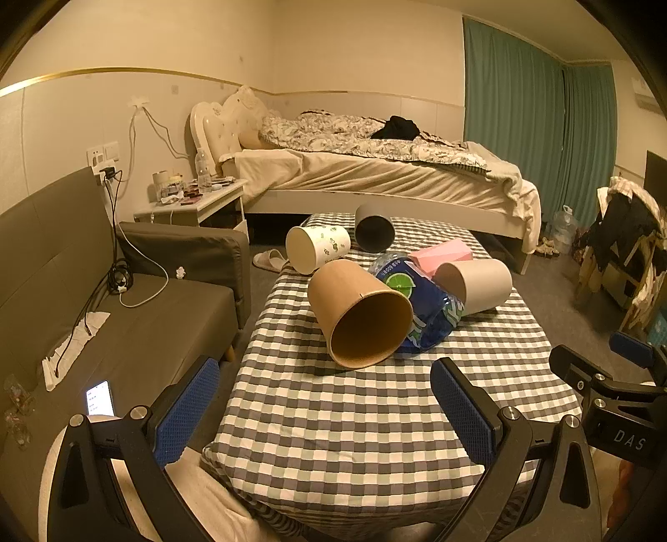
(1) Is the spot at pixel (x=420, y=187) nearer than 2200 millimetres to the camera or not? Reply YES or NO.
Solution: YES
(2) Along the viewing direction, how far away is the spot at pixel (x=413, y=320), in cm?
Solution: Close to 23.9 centimetres.
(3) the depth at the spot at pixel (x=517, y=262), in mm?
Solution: About 1389 millimetres from the camera.
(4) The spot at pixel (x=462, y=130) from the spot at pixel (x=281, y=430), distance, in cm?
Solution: Somewhere around 304.8 centimetres.
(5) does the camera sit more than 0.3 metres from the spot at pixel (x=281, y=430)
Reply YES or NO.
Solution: NO
